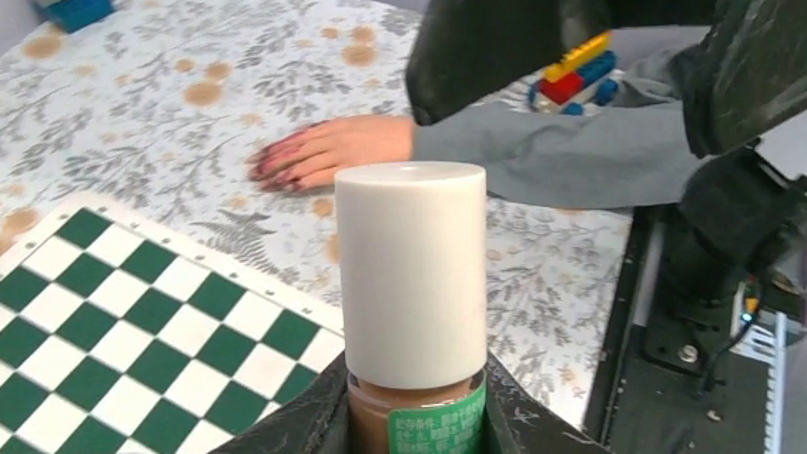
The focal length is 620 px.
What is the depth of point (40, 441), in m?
0.440
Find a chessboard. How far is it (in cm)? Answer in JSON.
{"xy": [120, 347], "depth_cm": 48.5}
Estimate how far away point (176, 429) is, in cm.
45.2
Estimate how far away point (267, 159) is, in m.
0.592
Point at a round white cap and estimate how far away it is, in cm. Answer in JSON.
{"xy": [409, 204], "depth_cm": 8.3}
